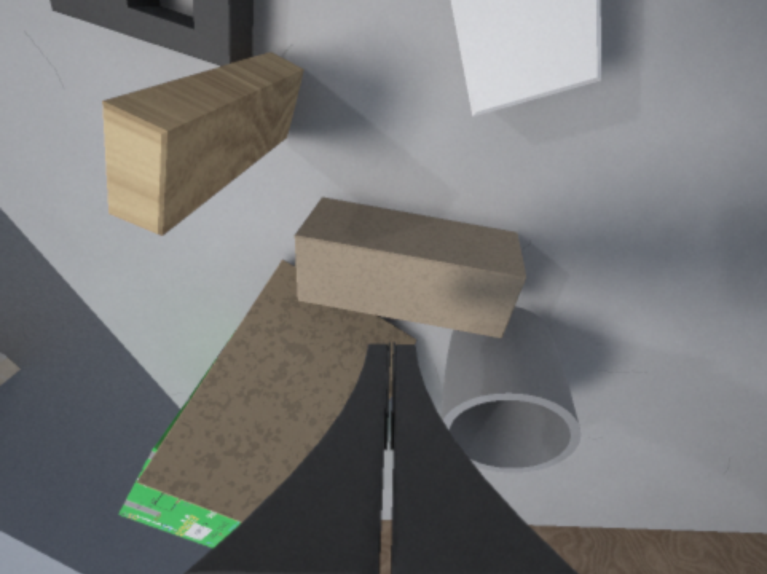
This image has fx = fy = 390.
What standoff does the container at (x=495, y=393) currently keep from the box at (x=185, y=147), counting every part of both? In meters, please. 0.125 m
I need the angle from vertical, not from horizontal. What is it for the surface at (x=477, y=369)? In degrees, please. 1°
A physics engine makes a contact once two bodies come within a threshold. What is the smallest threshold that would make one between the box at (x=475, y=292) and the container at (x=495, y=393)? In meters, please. 0.009 m
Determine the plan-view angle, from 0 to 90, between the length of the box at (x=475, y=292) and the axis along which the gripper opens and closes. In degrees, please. 5°
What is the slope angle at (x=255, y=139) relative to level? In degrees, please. 90°
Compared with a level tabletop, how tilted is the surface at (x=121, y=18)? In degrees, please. 0°
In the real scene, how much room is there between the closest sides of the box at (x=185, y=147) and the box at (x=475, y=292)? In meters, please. 0.029 m
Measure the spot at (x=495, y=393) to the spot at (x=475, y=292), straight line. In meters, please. 0.043 m
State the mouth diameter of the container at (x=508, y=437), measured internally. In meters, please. 0.055 m
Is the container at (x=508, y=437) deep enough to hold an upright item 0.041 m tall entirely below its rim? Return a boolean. True
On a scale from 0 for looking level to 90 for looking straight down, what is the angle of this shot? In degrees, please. 52°
